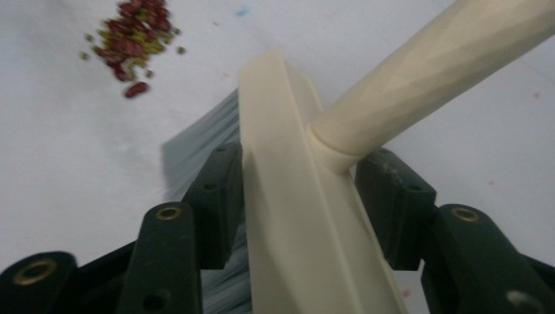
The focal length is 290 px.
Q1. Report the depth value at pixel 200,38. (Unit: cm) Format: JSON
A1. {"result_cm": 21}

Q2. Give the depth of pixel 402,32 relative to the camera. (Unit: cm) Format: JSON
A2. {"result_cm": 21}

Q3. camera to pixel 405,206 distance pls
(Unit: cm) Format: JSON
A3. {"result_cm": 7}

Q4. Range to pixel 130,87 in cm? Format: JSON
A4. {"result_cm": 19}

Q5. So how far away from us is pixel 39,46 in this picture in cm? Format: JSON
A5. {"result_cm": 21}

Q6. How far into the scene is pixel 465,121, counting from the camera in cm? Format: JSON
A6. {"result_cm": 18}

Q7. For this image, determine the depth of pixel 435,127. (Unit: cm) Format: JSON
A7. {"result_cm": 18}

